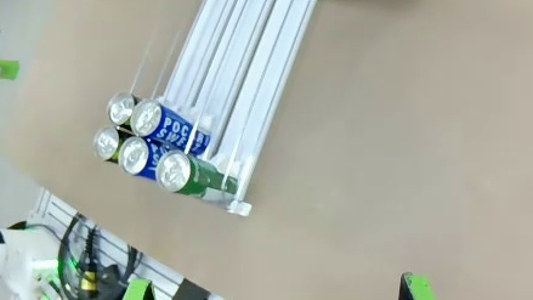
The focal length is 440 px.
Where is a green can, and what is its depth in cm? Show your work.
Location: (185, 174)
Endpoints: (190, 195), (204, 160)
Span in the image = sqrt((204 - 190)^2 + (195 - 160)^2) = 38 px
Physical span: about 4.8 cm
Depth = focal length * physical span / span in the image = 440 * 4.8 / 38 = 55.6 cm
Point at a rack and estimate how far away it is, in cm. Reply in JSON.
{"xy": [226, 83], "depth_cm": 69.9}
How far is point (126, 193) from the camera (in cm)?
73.7
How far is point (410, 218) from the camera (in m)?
0.56
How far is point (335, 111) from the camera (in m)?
0.63
